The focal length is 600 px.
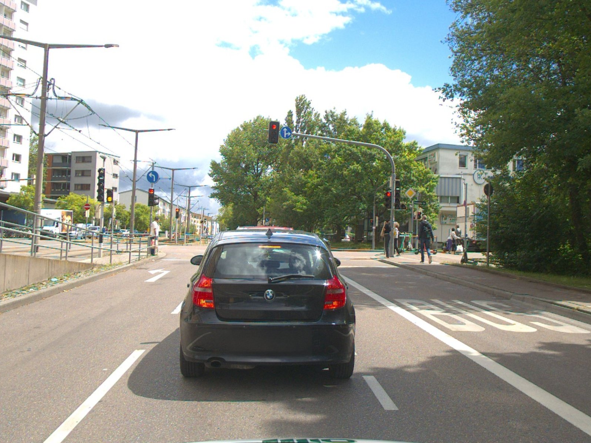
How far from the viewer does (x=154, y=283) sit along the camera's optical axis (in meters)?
14.9

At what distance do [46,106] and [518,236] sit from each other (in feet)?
71.3

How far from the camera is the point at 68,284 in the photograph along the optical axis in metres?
13.2

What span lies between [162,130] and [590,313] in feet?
152

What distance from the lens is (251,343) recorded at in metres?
5.12

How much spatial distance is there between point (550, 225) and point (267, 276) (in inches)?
685

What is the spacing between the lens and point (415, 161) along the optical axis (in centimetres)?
6143

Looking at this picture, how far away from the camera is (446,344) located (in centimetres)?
778

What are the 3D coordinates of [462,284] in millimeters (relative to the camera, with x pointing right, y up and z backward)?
(4582, -1639, -16504)

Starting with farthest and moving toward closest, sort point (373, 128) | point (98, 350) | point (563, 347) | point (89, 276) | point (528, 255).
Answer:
point (373, 128) → point (528, 255) → point (89, 276) → point (563, 347) → point (98, 350)

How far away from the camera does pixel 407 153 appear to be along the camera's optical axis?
5919cm

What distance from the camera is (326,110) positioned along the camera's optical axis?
7213cm

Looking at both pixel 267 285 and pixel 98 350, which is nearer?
pixel 267 285

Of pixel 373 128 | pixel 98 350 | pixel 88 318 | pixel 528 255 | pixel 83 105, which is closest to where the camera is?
pixel 98 350

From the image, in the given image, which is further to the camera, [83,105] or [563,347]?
[83,105]

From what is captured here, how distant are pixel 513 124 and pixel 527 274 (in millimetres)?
5278

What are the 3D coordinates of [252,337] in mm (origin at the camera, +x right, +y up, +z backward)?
(-386, -996, -5384)

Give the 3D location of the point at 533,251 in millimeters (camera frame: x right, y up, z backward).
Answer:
(7877, -935, -19999)

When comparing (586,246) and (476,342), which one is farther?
(586,246)

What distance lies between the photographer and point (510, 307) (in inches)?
464

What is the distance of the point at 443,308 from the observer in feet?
37.7

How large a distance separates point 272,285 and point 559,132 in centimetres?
1140

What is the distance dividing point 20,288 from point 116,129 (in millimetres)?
42597
